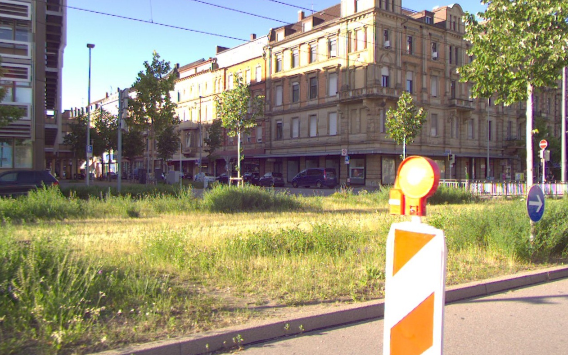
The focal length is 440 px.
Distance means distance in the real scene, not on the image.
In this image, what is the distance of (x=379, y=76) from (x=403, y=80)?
2.45 meters

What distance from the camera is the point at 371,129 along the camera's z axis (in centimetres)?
4275

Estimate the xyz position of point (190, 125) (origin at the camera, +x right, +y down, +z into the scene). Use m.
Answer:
(-14.34, -7.61, 66.70)

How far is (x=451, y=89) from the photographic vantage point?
169ft

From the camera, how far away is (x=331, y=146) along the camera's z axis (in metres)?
46.7

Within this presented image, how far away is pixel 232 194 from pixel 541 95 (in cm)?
6168

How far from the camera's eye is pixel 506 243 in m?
6.90

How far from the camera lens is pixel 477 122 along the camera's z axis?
54.3 metres

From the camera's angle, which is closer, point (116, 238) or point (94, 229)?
point (116, 238)

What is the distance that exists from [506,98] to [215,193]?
962cm

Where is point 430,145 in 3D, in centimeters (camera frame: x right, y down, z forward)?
(1542, -329, 4885)

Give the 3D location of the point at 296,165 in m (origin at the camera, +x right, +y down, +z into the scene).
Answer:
(1.30, -1.31, 50.33)

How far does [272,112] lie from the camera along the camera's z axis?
53.5m

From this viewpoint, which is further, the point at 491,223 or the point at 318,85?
the point at 318,85

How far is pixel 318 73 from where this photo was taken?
1884 inches

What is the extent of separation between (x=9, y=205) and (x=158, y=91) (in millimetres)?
14934

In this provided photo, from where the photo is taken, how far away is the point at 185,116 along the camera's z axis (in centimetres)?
6637

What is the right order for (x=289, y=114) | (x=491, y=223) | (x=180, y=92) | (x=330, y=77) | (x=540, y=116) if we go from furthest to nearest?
1. (x=180, y=92)
2. (x=540, y=116)
3. (x=289, y=114)
4. (x=330, y=77)
5. (x=491, y=223)

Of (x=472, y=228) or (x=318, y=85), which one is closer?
(x=472, y=228)

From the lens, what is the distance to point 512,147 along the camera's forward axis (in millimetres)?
58555

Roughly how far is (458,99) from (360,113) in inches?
518

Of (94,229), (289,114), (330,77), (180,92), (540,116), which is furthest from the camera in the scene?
(180,92)

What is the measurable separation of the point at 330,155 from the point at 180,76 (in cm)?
3021
